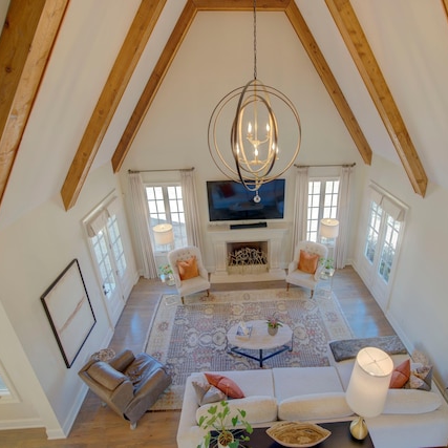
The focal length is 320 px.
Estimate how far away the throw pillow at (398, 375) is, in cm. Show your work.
Edge pixels: (406, 359), (399, 388)
True size ~ 34.2 cm
Size in the image = sqrt((406 - 399)**2 + (388 - 359)**2) = 30 px
Distance = focal length * true size / size in the image = 320 * 34.2 / 30 = 364.8 cm
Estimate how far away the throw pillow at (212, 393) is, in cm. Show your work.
Edge pixels: (196, 396), (226, 396)
True size ~ 33.3 cm
Size in the image = 226 - 196 = 30 px
Distance = focal length * true size / size in the image = 320 * 33.3 / 30 = 355.2 cm
